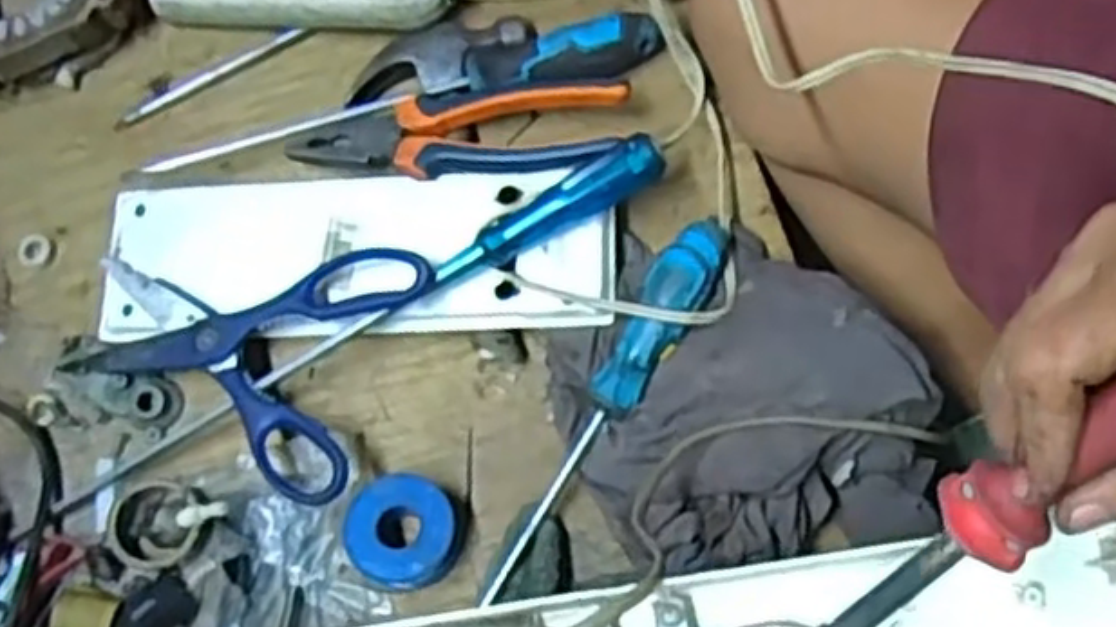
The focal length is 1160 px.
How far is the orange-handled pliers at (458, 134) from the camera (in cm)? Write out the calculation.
Opposite edges: (288, 140), (618, 110)
Physical span parallel to the image plane: about 18.5 cm
Span in pixels = sqrt((618 - 288)^2 + (140 - 110)^2) = 331 px
Distance = focal length * physical span / span in pixels = 1160 * 18.5 / 331 = 64.8 cm
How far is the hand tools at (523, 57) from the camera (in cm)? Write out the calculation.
Opposite edges: (360, 79), (662, 47)
Physical span parallel to the image plane: about 17.6 cm
Span in pixels = sqrt((662 - 360)^2 + (79 - 47)^2) = 304 px
Distance = focal length * physical span / span in pixels = 1160 * 17.6 / 304 = 67.2 cm
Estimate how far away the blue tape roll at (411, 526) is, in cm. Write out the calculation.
Opposite edges: (341, 534), (465, 534)
Physical span parallel to the image plane: about 6.3 cm
Span in pixels = 465 - 341 = 124 px
Distance = focal length * physical span / span in pixels = 1160 * 6.3 / 124 = 58.9 cm
